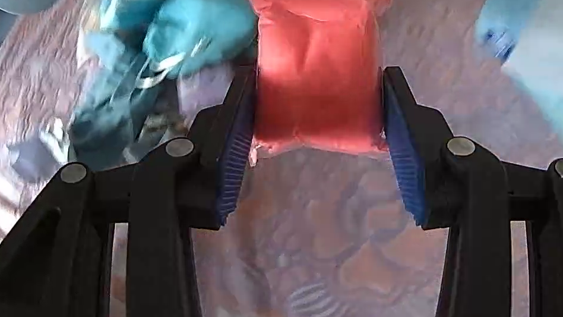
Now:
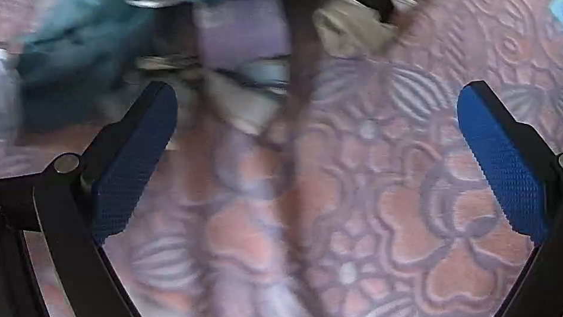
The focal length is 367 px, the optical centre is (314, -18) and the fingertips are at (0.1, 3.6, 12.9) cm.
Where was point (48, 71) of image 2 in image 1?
[94, 133]
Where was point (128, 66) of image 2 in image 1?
[141, 125]
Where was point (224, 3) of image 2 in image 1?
[194, 75]
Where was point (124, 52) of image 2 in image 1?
[136, 116]
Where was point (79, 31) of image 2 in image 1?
[110, 101]
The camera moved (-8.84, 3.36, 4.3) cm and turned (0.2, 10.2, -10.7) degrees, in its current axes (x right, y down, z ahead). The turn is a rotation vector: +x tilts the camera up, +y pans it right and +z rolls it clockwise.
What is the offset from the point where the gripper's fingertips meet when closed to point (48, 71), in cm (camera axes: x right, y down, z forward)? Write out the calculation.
In image 1: (94, 133)
Lens distortion: too large to triangulate
Depth ≈ 15.7 cm
Right of the camera ≈ -14.6 cm
Down from the camera ≈ 4.9 cm
Offset = (right, down, depth) - fingertips = (-14.6, 4.9, 15.7) - (0.1, 3.6, 12.9) = (-14.7, 1.3, 2.8) cm
Between the fingers? no
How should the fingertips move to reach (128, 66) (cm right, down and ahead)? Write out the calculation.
In image 1: (141, 125)
Lens distortion: too large to triangulate
Depth ≈ 15.3 cm
Right of the camera ≈ -8.7 cm
Down from the camera ≈ 3.9 cm
Offset = (right, down, depth) - fingertips = (-8.7, 3.9, 15.3) - (0.1, 3.6, 12.9) = (-8.8, 0.3, 2.4) cm
Between the fingers? no
